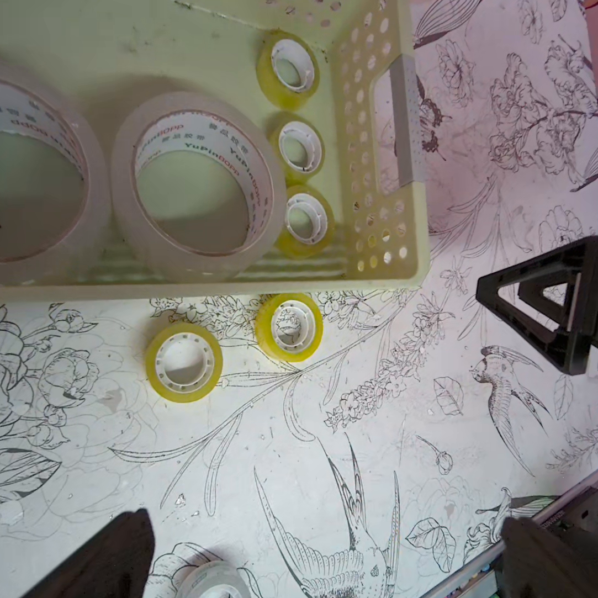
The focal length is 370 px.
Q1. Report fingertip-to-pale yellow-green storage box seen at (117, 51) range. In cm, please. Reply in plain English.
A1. Approximately 29.0 cm.

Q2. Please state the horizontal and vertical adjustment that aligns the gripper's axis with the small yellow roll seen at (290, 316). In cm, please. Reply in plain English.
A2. Move the gripper 2.9 cm left and 3.7 cm down.

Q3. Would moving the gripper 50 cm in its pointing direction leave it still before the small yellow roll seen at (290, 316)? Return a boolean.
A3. false

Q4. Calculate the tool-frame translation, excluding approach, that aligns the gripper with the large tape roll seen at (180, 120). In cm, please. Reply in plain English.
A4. Aligning the claw with the large tape roll seen at (180, 120) in the gripper's frame takes 8.7 cm left and 9.0 cm up.

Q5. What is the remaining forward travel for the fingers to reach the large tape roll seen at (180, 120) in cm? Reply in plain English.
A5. 18.5 cm ahead.

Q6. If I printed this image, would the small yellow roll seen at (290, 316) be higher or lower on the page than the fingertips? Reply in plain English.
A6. The small yellow roll seen at (290, 316) is higher in the image.

